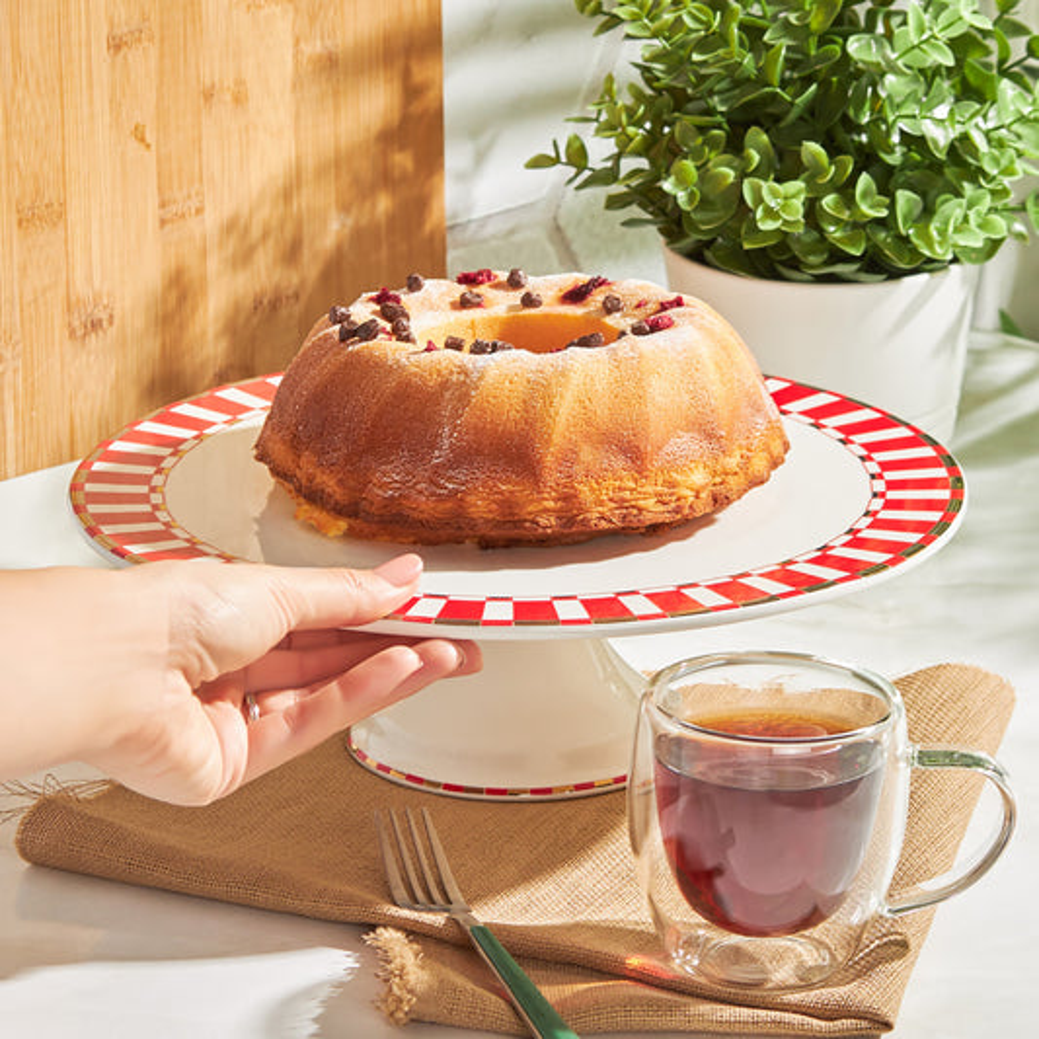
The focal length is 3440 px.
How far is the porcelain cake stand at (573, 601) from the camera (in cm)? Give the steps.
Edges: (72, 512), (961, 523)
Actual size ≈ 34.1 cm
Apparent size = √((961 - 72)² + (523 - 512)²) = 889 px
Distance from the camera = focal length × actual size / apparent size = 3440 × 34.1 / 889 = 132.0 cm
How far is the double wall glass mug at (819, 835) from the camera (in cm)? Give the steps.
Edges: (627, 811), (1017, 811)
Actual size ≈ 13.4 cm
Apparent size = 1017 - 627 = 390 px
Distance from the camera = focal length × actual size / apparent size = 3440 × 13.4 / 390 = 118.2 cm
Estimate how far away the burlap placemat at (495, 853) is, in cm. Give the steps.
Edges: (18, 847), (1010, 722)
Actual size ≈ 36.4 cm
Apparent size = √((1010 - 18)² + (847 - 722)²) = 1000 px
Distance from the camera = focal length × actual size / apparent size = 3440 × 36.4 / 1000 = 125.2 cm
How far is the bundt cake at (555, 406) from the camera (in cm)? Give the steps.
Edges: (254, 446), (790, 446)
Actual size ≈ 20.0 cm
Apparent size = 790 - 254 = 536 px
Distance from the camera = focal length × actual size / apparent size = 3440 × 20.0 / 536 = 128.4 cm
